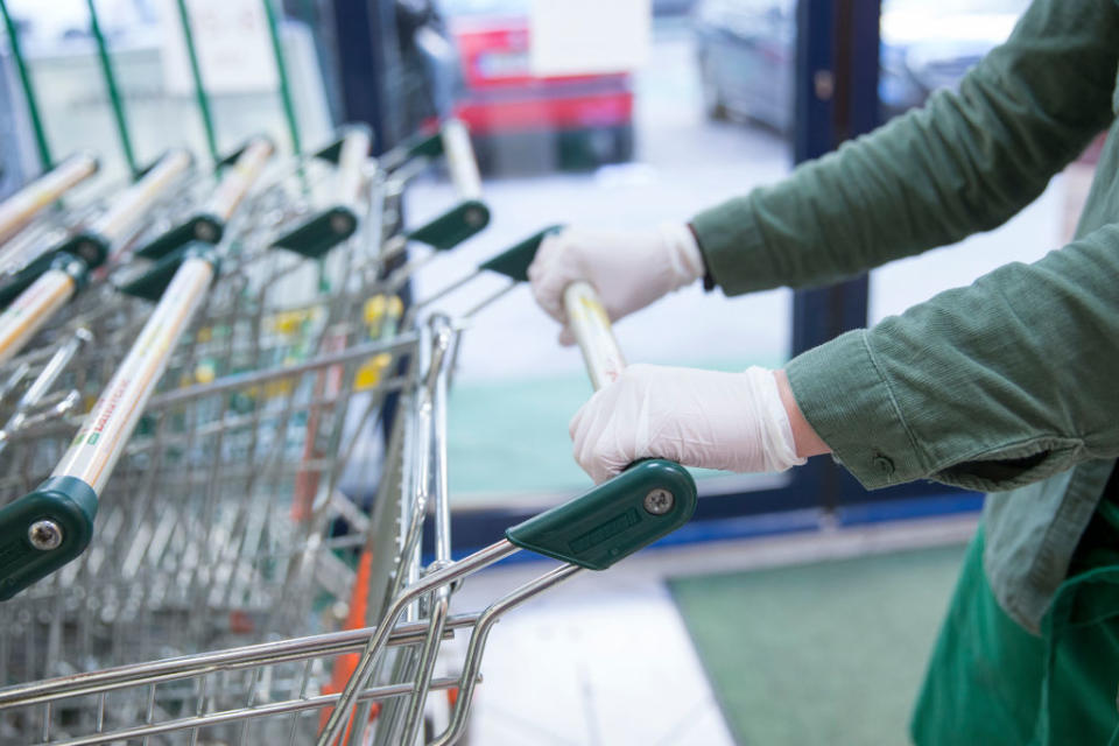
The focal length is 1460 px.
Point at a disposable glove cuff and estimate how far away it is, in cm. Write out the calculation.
Location: (772, 422)
Endpoints: (755, 365), (783, 470)
Size in the image = sqrt((783 - 755)^2 + (470 - 365)^2) = 109 px
Real size: about 7.2 cm
Distance from the camera = focal length * real size / size in the image = 1460 * 7.2 / 109 = 96.4 cm
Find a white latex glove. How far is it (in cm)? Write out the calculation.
Location: (685, 421)
Endpoints: (571, 423), (788, 421)
Size in the image = sqrt((788 - 571)^2 + (423 - 421)^2) = 217 px
Real size: about 14.4 cm
Distance from the camera = focal length * real size / size in the image = 1460 * 14.4 / 217 = 96.9 cm
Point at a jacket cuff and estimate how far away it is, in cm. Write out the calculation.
Location: (854, 412)
Endpoints: (815, 347), (900, 483)
Size in the image = sqrt((900 - 815)^2 + (483 - 347)^2) = 160 px
Real size: about 10.2 cm
Distance from the camera = focal length * real size / size in the image = 1460 * 10.2 / 160 = 93.1 cm
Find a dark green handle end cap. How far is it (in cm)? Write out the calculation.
Location: (612, 516)
Endpoints: (521, 547), (694, 486)
Size in the image = sqrt((694 - 521)^2 + (547 - 486)^2) = 183 px
Real size: about 11.2 cm
Distance from the camera = focal length * real size / size in the image = 1460 * 11.2 / 183 = 89.4 cm
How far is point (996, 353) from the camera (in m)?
0.910
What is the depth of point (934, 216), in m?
1.259
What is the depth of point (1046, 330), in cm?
90.8
